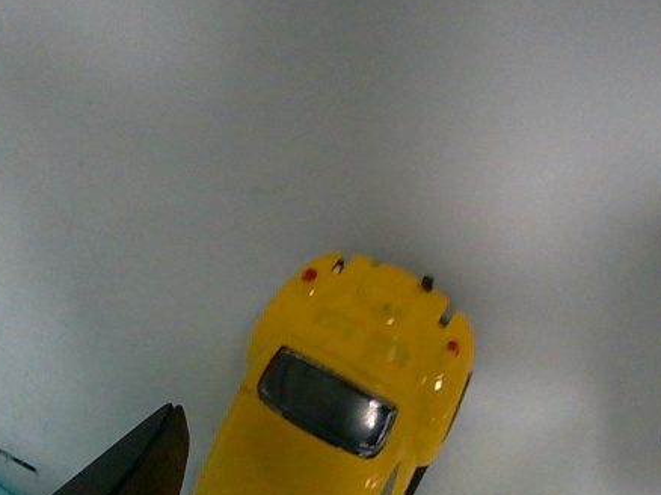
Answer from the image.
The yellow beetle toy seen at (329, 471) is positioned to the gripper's left.
